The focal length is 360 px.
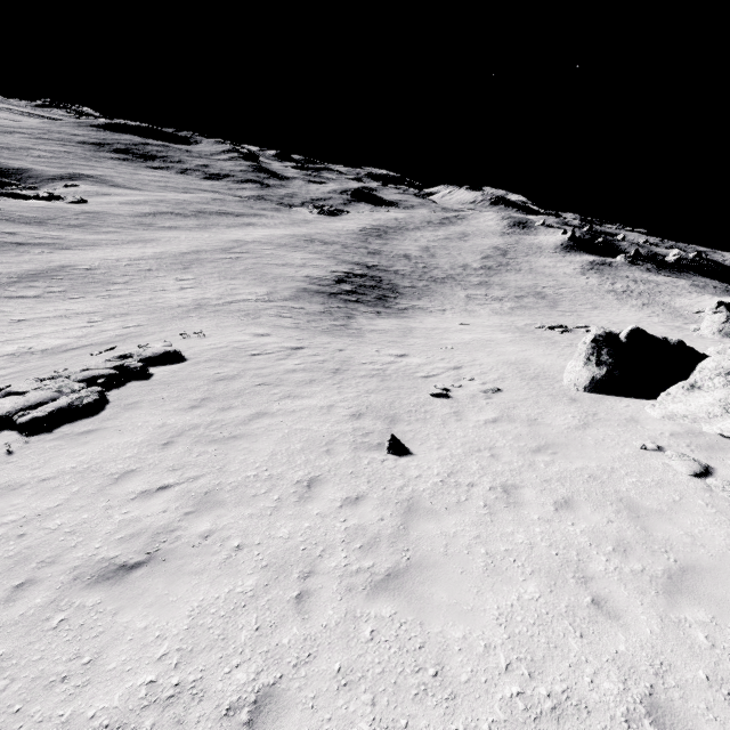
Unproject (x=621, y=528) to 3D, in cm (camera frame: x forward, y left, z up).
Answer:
(655, -460, -294)

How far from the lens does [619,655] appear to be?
14.6 ft

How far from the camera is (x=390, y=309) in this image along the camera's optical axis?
1398 inches

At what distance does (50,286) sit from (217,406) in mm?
30091

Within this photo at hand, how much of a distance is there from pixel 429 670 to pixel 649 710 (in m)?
2.32

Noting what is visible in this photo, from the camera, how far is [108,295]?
29.3 meters

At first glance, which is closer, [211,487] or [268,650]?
[268,650]

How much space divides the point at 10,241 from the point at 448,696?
63478 mm

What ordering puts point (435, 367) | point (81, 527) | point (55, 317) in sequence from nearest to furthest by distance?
point (81, 527), point (435, 367), point (55, 317)

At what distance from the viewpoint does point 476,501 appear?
7.46 metres

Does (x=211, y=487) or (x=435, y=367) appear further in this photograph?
(x=435, y=367)

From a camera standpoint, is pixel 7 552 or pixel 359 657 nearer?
pixel 359 657

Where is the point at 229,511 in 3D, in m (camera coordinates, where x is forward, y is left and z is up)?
(7.06, 2.61, -2.83)

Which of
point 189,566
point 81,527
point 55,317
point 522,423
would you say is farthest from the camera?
point 55,317

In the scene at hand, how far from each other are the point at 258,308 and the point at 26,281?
2252cm

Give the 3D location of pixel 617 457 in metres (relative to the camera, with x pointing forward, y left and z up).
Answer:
(8.91, -6.16, -2.27)

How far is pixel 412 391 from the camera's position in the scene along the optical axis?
45.5 ft

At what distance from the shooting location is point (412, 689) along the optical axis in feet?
13.6

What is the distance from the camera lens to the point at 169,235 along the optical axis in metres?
62.2

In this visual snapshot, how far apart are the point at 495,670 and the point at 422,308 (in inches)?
1453

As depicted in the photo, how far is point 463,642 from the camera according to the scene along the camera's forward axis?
464 cm

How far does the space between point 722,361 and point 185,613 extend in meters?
15.5

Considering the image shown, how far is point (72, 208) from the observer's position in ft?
237
